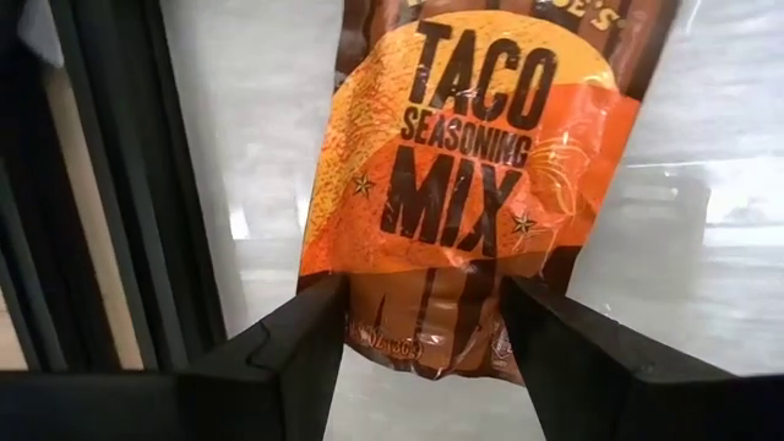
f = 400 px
**Could you tell me the side and height adjustment to line the gripper up with the orange-red foil packet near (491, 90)? Roughly is fine. Reply in plain English.**
Along its own axes, the gripper should go toward the orange-red foil packet by 1 centimetre to the right and 5 centimetres up.

**What's the distance from my viewpoint to the orange-red foil packet? Roughly is fine. Reply in plain English.**
The estimated depth of the orange-red foil packet from the camera is 9 centimetres.

